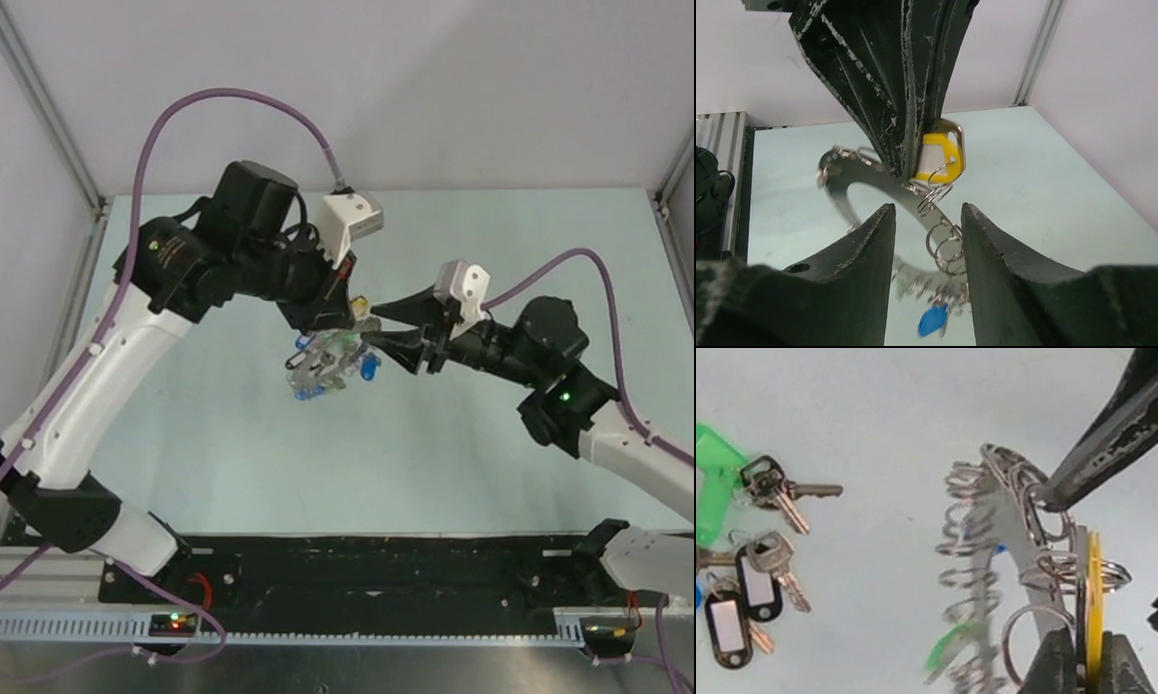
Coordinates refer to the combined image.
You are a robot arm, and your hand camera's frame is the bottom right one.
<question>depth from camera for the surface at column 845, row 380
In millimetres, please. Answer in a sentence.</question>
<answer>The surface at column 845, row 380 lies at roughly 480 mm from the camera.</answer>
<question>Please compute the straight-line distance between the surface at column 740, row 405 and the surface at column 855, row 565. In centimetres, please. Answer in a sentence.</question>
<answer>The distance separating the surface at column 740, row 405 and the surface at column 855, row 565 is roughly 11.8 cm.</answer>
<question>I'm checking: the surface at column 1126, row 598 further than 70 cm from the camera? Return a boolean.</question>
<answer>false</answer>
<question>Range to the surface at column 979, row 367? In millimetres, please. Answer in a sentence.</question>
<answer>Looking through the camera, the surface at column 979, row 367 is about 475 mm away.</answer>
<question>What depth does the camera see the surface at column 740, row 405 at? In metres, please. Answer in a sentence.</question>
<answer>In this image, the depth of the surface at column 740, row 405 is roughly 0.483 m.</answer>
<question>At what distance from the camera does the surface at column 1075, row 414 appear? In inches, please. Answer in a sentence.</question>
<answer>The surface at column 1075, row 414 is at a depth of 18.5 in.</answer>
